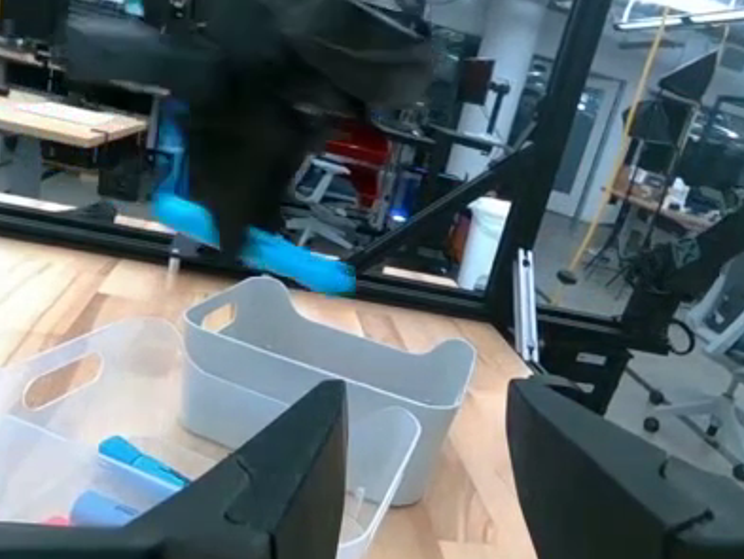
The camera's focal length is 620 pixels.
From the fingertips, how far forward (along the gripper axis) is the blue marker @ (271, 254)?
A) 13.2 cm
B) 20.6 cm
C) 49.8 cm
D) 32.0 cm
B
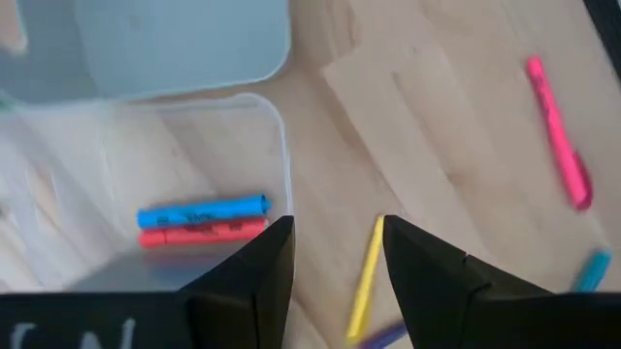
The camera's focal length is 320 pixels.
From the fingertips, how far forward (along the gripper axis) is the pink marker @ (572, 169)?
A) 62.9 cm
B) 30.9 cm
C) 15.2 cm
C
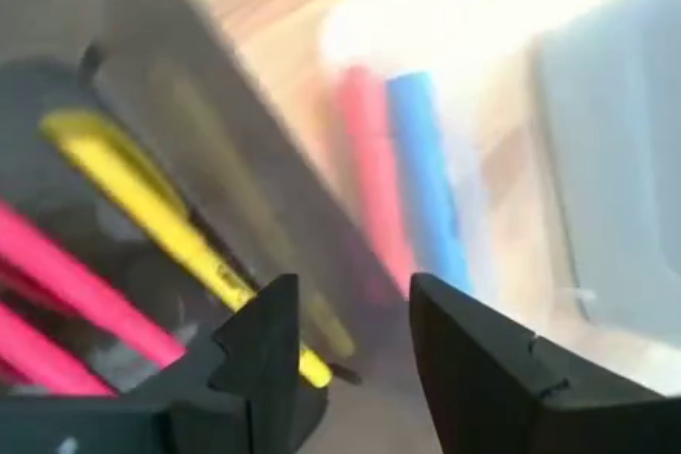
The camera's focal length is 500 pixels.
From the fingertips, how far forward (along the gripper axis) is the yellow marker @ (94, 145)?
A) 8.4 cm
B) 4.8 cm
B
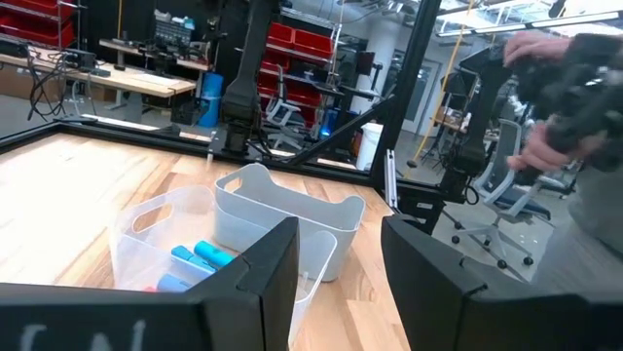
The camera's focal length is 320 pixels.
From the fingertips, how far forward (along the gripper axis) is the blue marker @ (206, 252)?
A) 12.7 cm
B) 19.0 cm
B
